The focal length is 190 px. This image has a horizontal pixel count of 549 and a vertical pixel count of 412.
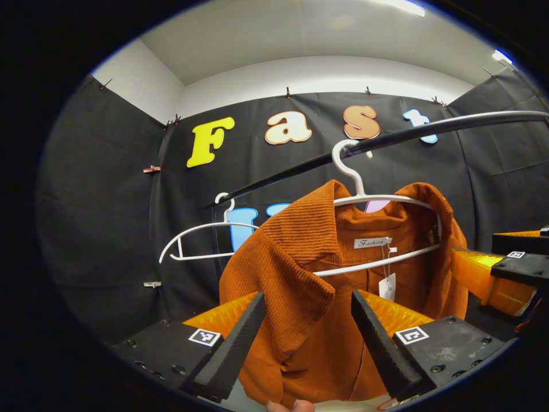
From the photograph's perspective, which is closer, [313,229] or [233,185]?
[313,229]

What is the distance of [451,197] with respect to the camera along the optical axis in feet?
1.977

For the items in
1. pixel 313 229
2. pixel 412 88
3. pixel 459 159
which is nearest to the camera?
pixel 313 229

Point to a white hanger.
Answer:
(359, 187)

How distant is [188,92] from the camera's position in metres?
1.395

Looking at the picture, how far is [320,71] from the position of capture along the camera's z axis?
0.999 m

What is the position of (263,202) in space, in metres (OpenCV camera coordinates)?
(-0.051, -0.019, 0.816)

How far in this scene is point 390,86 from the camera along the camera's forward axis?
0.839 m

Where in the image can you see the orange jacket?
[284,269]

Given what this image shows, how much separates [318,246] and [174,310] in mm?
1054

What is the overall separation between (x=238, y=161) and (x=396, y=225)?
2.640 ft

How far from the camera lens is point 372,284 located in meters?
0.219

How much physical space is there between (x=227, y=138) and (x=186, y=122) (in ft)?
1.321

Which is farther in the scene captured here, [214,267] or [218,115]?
[218,115]

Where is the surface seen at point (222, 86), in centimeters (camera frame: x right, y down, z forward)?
(-53.6, -121.2, 127.0)

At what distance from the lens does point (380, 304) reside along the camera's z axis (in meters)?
0.096

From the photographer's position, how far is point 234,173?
0.869 m

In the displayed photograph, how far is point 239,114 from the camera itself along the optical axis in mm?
942

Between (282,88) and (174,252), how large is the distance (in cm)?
134.3
